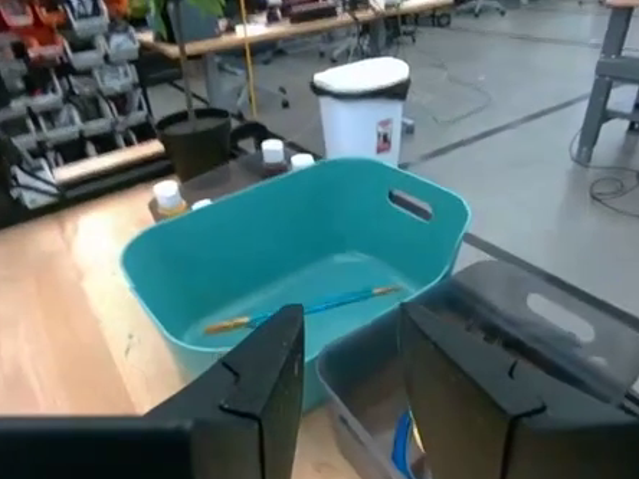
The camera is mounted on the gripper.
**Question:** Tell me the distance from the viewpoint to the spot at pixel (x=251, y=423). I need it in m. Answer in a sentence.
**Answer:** The estimated depth of the spot at pixel (x=251, y=423) from the camera is 0.06 m.

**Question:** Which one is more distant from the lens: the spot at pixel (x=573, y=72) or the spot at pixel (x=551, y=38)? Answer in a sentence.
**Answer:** Given the spot at pixel (x=573, y=72) and the spot at pixel (x=551, y=38), the farther one from the lens is the spot at pixel (x=551, y=38).

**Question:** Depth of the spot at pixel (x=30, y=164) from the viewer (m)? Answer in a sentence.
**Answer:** The depth of the spot at pixel (x=30, y=164) is 0.77 m.

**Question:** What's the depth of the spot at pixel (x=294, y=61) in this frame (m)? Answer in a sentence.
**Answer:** The spot at pixel (x=294, y=61) has a depth from the camera of 4.35 m.

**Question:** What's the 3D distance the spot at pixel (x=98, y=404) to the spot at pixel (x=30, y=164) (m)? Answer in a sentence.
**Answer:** The spot at pixel (x=30, y=164) lies at a distance from the spot at pixel (x=98, y=404) of about 0.55 m.

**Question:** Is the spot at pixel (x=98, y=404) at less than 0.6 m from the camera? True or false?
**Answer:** true

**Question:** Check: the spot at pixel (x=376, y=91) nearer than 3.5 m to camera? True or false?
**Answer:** true

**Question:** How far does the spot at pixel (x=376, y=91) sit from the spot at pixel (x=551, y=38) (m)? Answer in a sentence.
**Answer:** Going straight from the spot at pixel (x=551, y=38) to the spot at pixel (x=376, y=91) covers 3.82 m.

